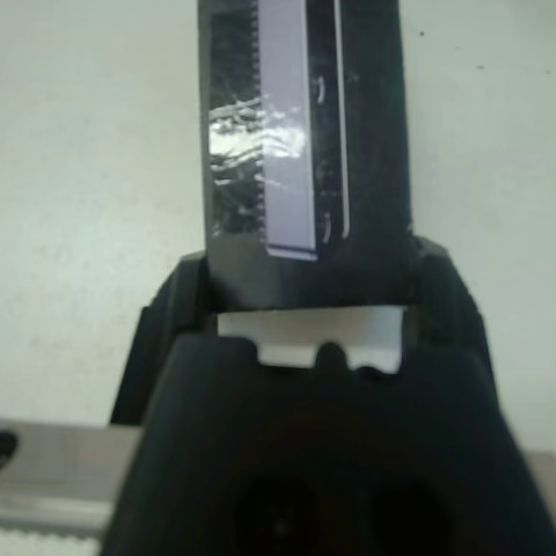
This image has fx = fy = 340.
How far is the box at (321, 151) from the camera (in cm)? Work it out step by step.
True span ≈ 5.6 cm
Edges: (204, 156), (406, 148)
Apparent span = √((406 - 204)² + (156 - 148)²) = 202 px
Distance from the camera = focal length × true span / apparent span = 340 × 5.6 / 202 = 9.4 cm
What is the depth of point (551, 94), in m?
0.157
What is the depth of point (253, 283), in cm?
8.9
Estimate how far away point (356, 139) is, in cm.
9.3
